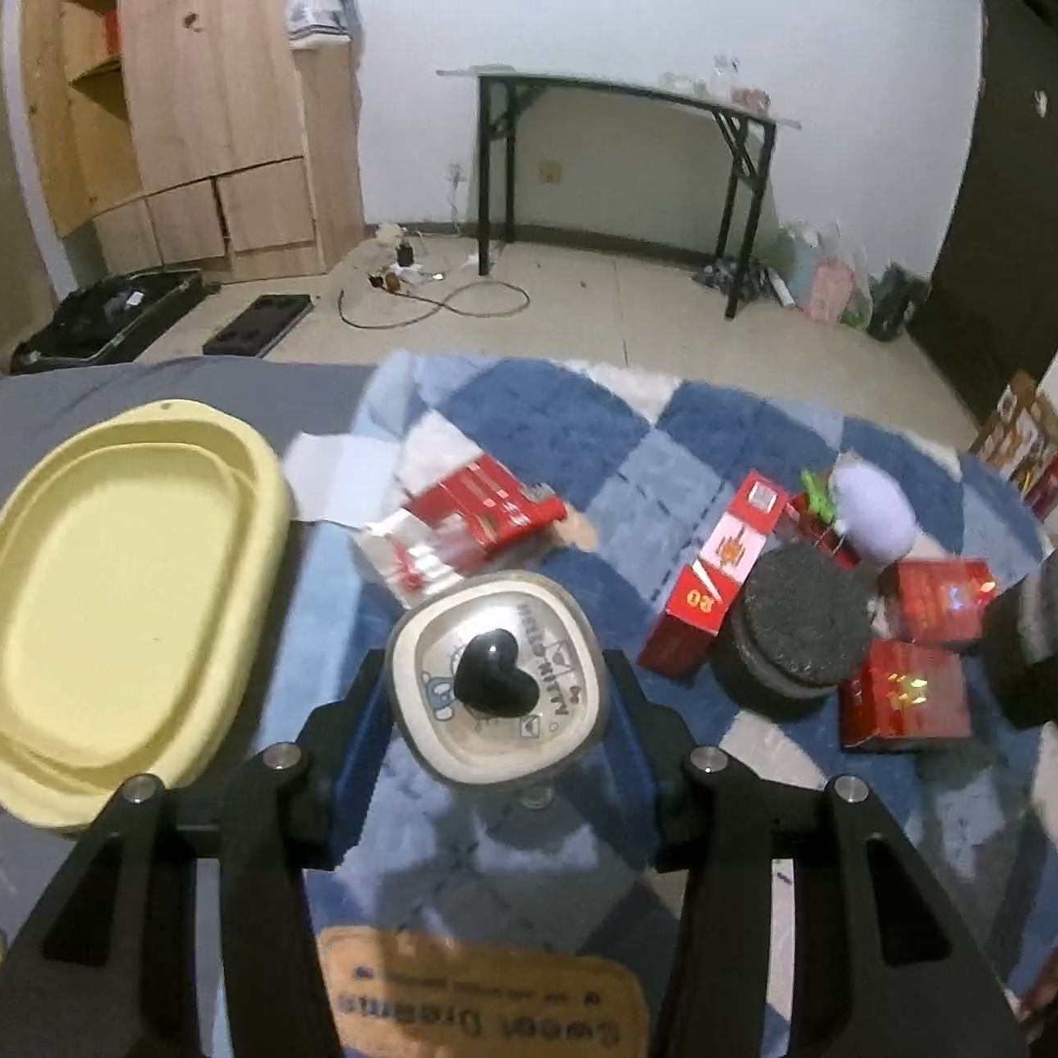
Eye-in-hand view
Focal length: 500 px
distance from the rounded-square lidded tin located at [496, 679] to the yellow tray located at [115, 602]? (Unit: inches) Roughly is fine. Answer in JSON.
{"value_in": 11}
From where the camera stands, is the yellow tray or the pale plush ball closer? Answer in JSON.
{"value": "pale plush ball"}
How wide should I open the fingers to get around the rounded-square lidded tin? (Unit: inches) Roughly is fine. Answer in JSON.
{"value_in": 2}
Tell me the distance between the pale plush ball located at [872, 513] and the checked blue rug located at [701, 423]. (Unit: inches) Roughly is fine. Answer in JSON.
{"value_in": 5}
